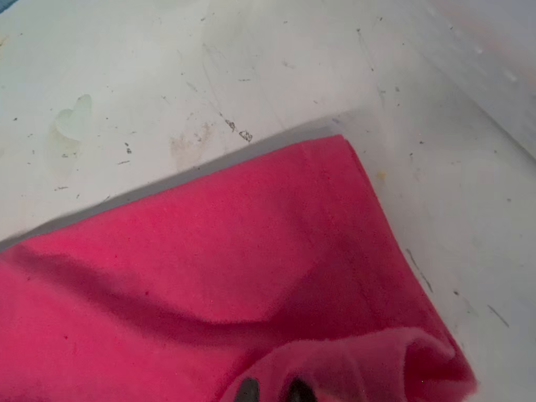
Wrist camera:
how much left or right till im lined up with the spread t-shirt at 84,327
Measure in cm. 9.3 cm to the left
How far does the spread t-shirt at 84,327 lie from the point of view of this shot (cm)? 18.2 cm
